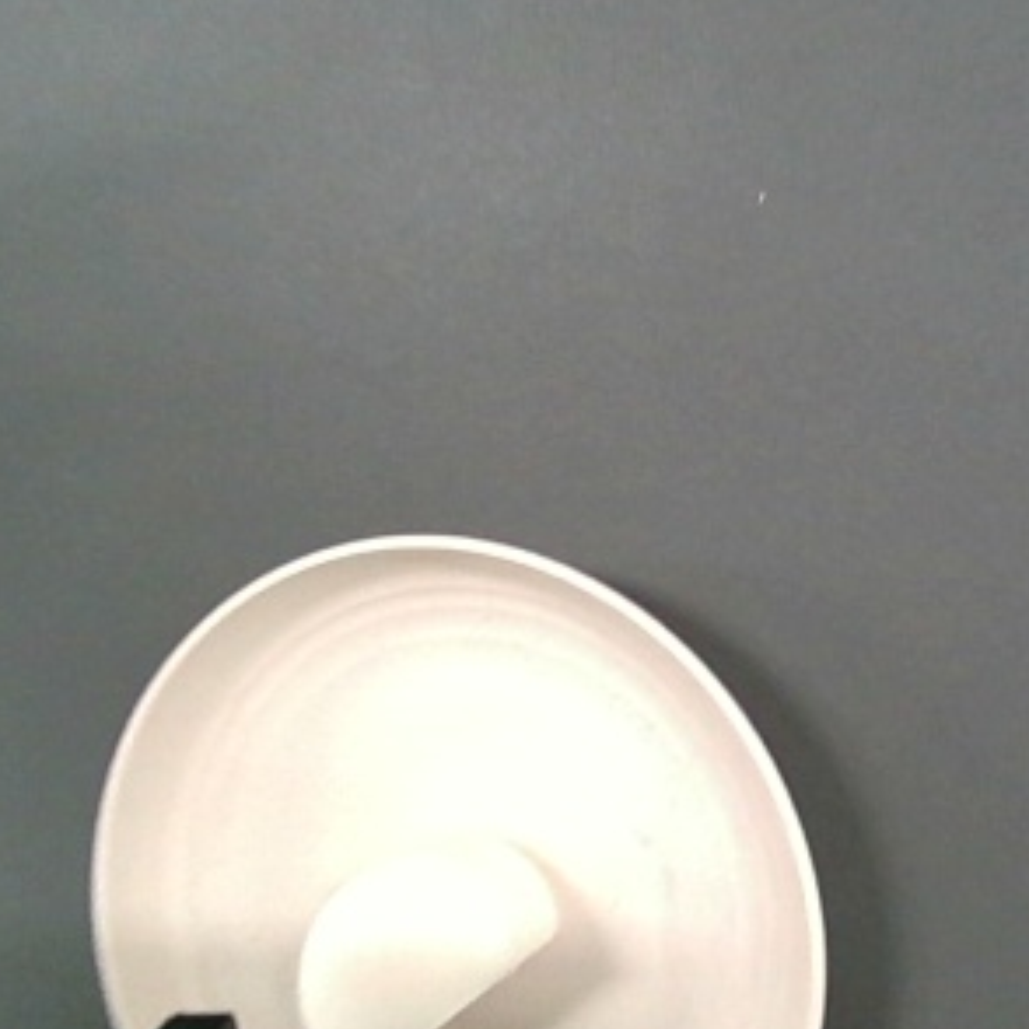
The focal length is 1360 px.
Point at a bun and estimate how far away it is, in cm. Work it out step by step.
Location: (418, 957)
Opposite edges: (303, 1027), (529, 850)
Apparent size = sqrt((529 - 303)^2 + (1027 - 850)^2) = 287 px
Real size ≈ 6.6 cm
Distance = focal length * real size / apparent size = 1360 * 6.6 / 287 = 31.3 cm
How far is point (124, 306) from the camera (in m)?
0.375
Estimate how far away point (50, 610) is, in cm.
38.7
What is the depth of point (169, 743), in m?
0.352
